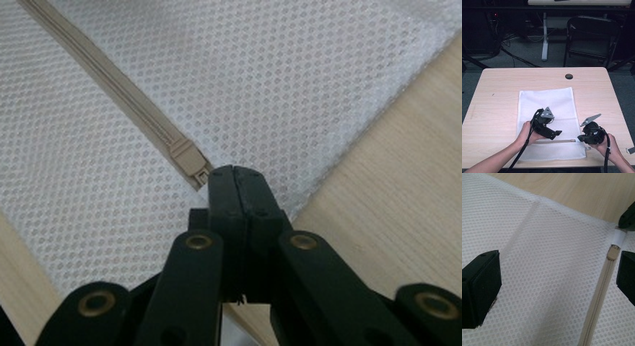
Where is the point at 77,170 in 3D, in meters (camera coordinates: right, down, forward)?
(-0.071, -0.001, 0.139)

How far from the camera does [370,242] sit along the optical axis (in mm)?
128

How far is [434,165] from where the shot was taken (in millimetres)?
132

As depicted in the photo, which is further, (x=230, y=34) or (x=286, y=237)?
(x=230, y=34)

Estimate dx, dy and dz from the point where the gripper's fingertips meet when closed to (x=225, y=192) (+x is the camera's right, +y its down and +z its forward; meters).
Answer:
(-0.001, -0.001, -0.032)

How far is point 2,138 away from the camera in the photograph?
14.6 centimetres

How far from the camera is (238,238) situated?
0.070 metres

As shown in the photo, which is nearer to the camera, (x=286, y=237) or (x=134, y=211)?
(x=286, y=237)

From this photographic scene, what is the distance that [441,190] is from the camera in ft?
0.427

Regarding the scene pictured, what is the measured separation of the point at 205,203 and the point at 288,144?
4.3cm

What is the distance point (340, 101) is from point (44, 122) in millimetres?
138

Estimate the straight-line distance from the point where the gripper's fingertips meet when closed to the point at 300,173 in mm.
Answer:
35

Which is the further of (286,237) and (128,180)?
(128,180)

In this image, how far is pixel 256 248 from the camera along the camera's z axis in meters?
0.070

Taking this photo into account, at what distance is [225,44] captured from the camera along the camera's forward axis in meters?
0.145

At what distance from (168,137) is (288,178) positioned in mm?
55

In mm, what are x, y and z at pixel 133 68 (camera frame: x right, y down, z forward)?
(-46, -50, 146)

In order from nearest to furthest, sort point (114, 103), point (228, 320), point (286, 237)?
point (286, 237) < point (228, 320) < point (114, 103)

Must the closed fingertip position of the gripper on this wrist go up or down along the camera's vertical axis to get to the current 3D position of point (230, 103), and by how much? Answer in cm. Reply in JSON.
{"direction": "up", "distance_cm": 3.8}

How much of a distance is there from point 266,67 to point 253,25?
2.2 centimetres

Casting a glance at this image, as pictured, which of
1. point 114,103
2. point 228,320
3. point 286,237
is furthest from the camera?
point 114,103

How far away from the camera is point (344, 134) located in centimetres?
13.5

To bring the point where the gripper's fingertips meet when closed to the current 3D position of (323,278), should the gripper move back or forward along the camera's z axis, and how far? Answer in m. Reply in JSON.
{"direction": "back", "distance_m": 0.057}

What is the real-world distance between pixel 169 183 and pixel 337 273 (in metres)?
0.091

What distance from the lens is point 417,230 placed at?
0.420 ft

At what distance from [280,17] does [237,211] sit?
4.36 inches

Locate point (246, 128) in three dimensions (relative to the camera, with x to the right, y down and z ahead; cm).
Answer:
(0.6, -1.9, 13.7)
